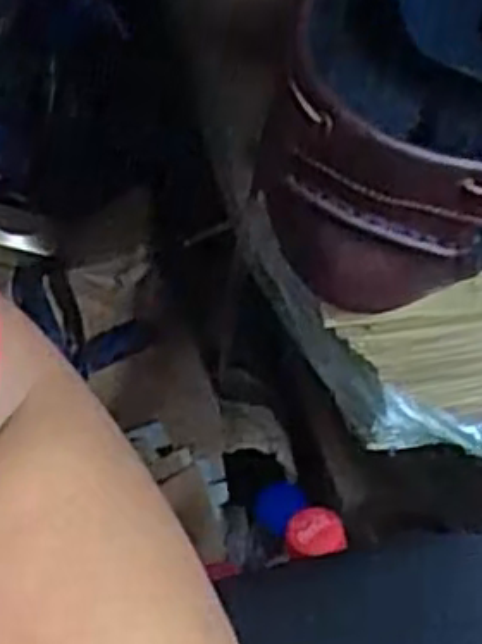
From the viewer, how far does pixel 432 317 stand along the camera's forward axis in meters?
0.41

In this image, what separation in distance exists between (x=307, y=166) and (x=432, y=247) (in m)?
0.05

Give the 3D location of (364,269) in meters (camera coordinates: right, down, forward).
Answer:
(0.046, -0.019, 0.395)

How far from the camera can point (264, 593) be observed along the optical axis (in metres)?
0.37

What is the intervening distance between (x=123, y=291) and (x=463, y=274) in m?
0.24

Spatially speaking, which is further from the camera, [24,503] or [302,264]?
[302,264]

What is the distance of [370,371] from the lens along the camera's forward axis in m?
0.42

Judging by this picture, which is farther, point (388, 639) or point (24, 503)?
point (388, 639)

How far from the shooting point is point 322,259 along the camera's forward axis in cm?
39.7

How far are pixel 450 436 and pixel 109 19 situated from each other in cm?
29.1

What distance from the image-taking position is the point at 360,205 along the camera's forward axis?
37.1cm

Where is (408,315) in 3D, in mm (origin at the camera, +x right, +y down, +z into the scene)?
(65, -2, 413)

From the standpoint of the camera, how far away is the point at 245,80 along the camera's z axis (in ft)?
1.71

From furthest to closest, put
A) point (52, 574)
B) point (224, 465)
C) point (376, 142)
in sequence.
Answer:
point (224, 465) > point (376, 142) > point (52, 574)

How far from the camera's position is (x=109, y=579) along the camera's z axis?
23.6 cm

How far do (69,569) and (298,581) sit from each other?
0.506ft

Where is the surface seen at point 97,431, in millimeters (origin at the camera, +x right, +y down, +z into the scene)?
(-35, 27, 261)

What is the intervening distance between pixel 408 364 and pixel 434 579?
0.296ft

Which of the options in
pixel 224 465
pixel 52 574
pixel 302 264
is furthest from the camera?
pixel 224 465

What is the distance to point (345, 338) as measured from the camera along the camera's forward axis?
41.5 centimetres

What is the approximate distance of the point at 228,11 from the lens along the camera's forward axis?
1.695 feet

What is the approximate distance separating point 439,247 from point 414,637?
0.14m

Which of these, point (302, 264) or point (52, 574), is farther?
point (302, 264)
